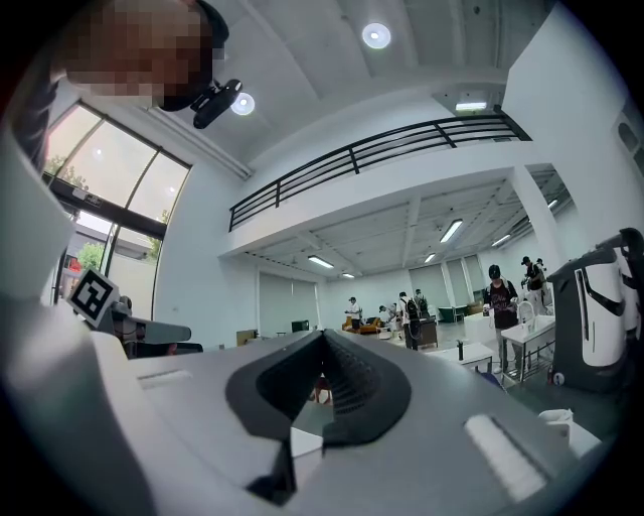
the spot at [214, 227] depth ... 293.7 centimetres
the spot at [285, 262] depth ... 466.5 centimetres
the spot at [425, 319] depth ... 320.8 centimetres
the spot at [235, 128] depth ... 277.6 centimetres
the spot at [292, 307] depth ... 490.2 centimetres
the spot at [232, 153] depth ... 320.8 centimetres
